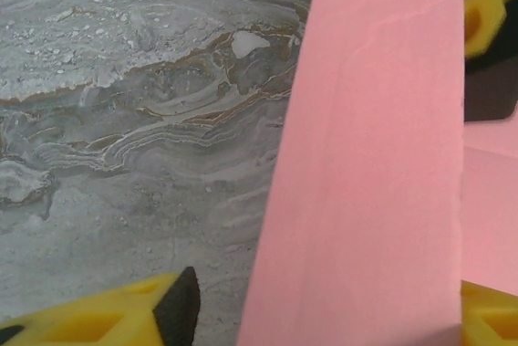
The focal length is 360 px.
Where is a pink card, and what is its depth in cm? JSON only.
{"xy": [353, 294], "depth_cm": 6.5}
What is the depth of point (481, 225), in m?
0.181
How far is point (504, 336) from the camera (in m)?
0.070
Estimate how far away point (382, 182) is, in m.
0.073
